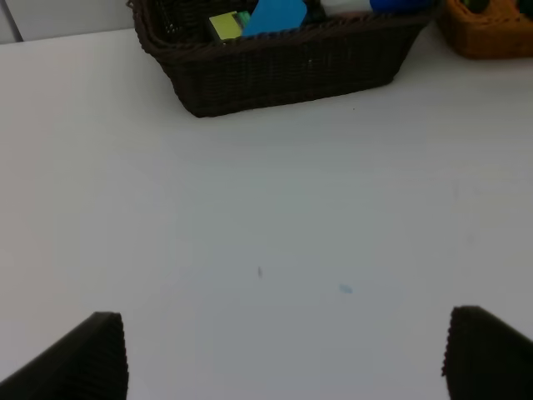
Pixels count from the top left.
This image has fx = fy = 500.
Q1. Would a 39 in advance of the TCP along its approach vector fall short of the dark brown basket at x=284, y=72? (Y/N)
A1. N

